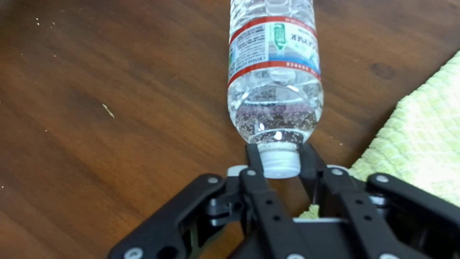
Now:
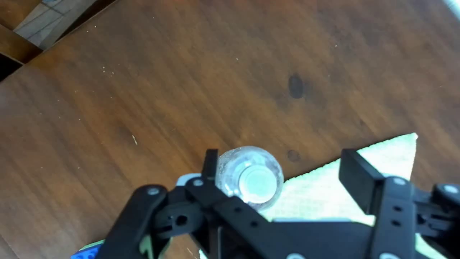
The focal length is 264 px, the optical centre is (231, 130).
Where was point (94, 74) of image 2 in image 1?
[21, 31]
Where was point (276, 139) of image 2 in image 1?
[345, 54]
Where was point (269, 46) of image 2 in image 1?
out of view
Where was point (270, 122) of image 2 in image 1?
[325, 35]
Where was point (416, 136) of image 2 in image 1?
out of view
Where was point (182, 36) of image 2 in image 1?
out of view
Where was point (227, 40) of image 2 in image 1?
out of view
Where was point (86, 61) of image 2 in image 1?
[6, 17]
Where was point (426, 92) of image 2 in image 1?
out of view
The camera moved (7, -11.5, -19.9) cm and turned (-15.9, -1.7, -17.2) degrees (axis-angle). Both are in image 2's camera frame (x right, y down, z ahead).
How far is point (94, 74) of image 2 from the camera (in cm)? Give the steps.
Match in image 1: (21, 31)
Lens distortion: small
Without the rotation = (21, 31) rotated by (15.9, 1.7, 17.2) degrees = (50, -133)
Parallax in y = -133 - 74 = -207 px
Pixels from centre = -133 - 130 = -263 px
Depth = (focal length * move down - pixels from centre * move ahead) / parallax = (264 * (-11.5) - (-263) * (-19.9)) / (-207) = (-3036 - 5233.7) / (-207) = -8269.7 / (-207) = 40.0 cm
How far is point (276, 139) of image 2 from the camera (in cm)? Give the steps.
Match in image 1: (345, 54)
Lens distortion: small
Without the rotation = (345, 54) rotated by (15.9, 1.7, 17.2) degrees = (399, 11)
Parallax in y = 11 - 139 = -128 px
Pixels from centre = 11 - 130 = -119 px
Depth = (focal length * move down - pixels from centre * move ahead) / parallax = (264 * (-11.5) - (-119) * (-19.9)) / (-128) = (-3036 - 2368.1) / (-128) = -5404.1 / (-128) = 42.2 cm
